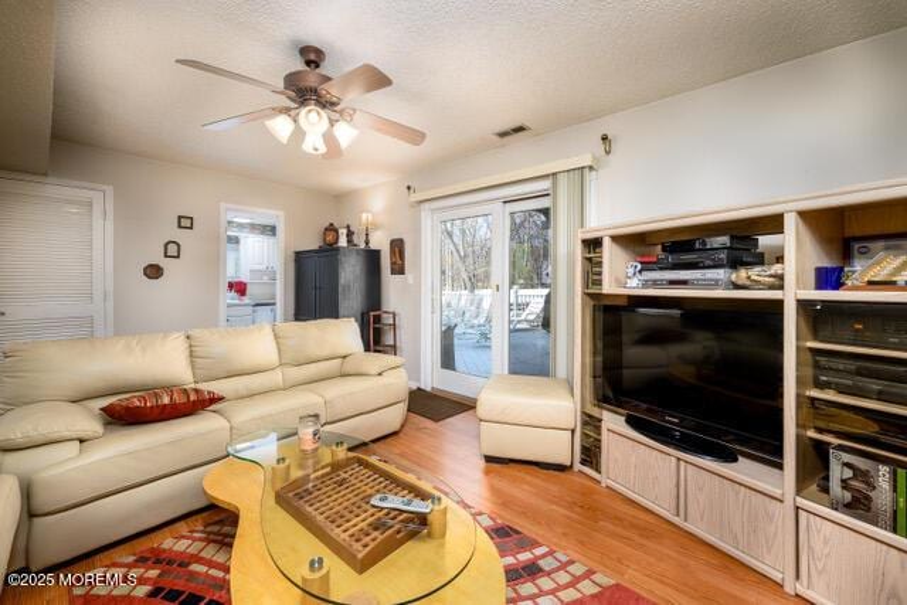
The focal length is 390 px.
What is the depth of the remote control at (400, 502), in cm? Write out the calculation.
Edges: (369, 499), (432, 508)
True span parallel to the image plane ≈ 21.2 cm
Span in the image = √((432 - 369)² + (508 - 499)²) = 64 px
Depth = focal length × true span / span in the image = 390 × 21.2 / 64 = 129.2 cm
